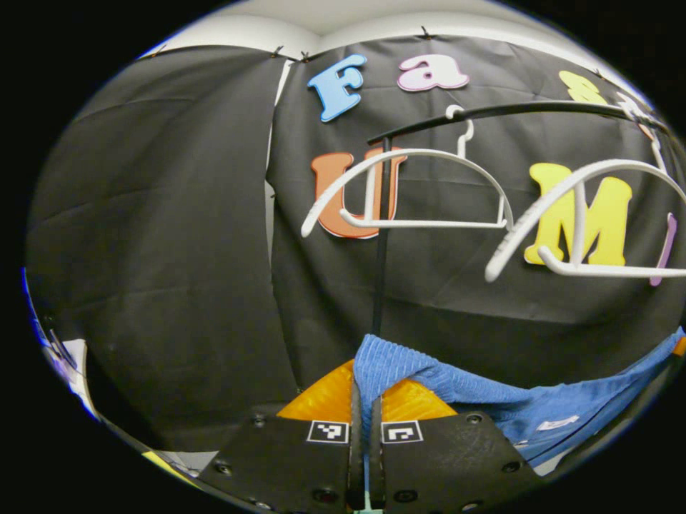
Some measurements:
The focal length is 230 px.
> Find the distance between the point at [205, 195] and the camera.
About 52.8 centimeters
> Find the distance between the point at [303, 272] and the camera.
About 72.9 centimeters
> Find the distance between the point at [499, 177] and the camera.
About 38.2 centimeters
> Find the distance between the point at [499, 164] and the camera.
About 37.6 centimeters
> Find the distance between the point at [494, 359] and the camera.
About 43.6 centimeters
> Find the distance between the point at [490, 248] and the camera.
About 41.0 centimeters
